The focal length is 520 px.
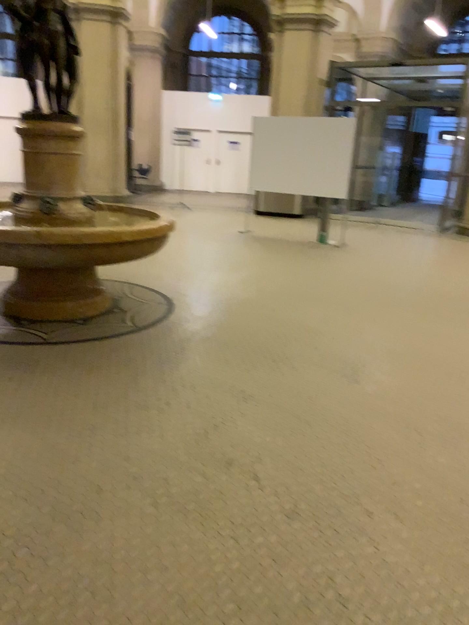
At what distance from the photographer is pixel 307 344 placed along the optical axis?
155 inches

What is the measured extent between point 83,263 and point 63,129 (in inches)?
43.8

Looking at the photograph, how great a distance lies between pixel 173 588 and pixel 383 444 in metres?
1.34

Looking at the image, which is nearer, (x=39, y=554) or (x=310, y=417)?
(x=39, y=554)

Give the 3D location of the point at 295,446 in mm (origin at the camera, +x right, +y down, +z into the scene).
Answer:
(302, 688, 2531)

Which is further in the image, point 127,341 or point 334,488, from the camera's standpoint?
point 127,341

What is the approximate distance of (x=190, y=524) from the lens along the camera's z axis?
1960 millimetres

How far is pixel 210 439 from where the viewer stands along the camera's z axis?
2551mm

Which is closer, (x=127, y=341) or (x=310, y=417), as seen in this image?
(x=310, y=417)

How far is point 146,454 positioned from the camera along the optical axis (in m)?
2.39

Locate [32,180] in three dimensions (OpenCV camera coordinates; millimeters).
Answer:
(-1545, -958, 3980)

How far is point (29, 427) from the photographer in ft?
8.43

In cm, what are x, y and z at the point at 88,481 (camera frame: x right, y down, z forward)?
(-61, 74, 218)

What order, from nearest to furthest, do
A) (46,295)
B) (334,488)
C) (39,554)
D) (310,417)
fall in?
(39,554)
(334,488)
(310,417)
(46,295)

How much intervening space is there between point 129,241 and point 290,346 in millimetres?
1413

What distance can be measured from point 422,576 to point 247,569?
607mm

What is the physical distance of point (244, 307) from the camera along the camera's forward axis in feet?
15.4

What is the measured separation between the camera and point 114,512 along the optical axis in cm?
200

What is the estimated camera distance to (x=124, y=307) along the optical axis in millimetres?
4473

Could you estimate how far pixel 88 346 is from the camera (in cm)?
367

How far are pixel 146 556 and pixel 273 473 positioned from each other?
28.0 inches

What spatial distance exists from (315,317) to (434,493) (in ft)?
8.01

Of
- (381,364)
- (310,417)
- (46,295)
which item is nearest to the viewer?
(310,417)
